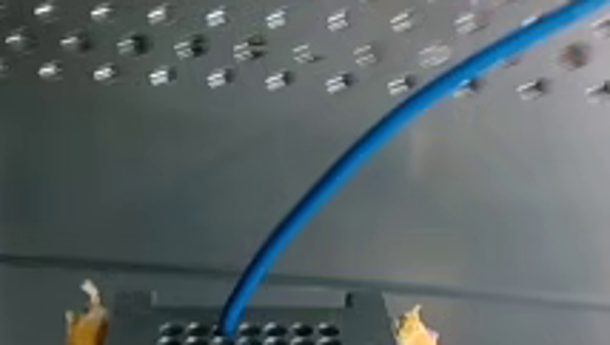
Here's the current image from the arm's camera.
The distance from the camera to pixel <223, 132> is 29.0 cm.
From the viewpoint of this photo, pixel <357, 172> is 28.8 cm away.
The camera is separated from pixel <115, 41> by 28.9 cm.
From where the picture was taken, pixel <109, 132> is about 29.5 cm away.
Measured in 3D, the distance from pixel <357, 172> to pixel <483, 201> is 4.2 cm.
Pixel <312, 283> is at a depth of 29.6 cm.
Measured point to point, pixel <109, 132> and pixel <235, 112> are 4.5 cm apart.
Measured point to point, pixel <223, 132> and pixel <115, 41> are 4.8 cm apart.
